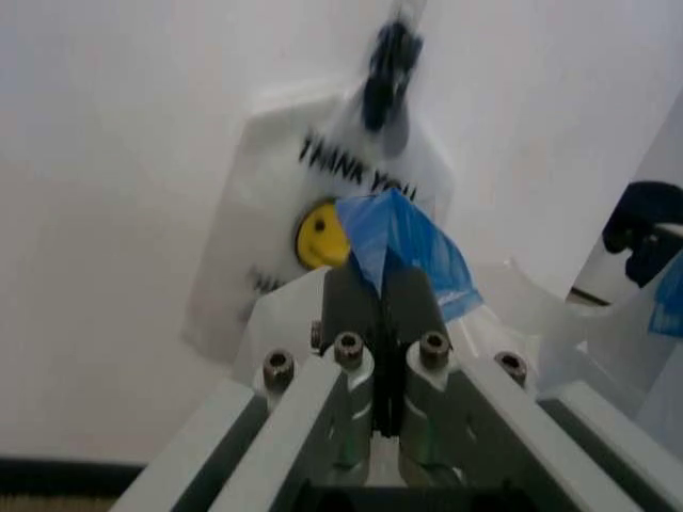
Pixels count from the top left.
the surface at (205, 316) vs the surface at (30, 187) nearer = surface at (30, 187)
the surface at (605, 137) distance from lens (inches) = 22.6
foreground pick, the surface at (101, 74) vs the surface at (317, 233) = surface at (101, 74)
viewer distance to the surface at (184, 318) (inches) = 18.5
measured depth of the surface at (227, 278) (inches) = 18.1
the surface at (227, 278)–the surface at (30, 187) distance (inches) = 8.7
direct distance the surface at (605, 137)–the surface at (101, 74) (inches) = 28.4
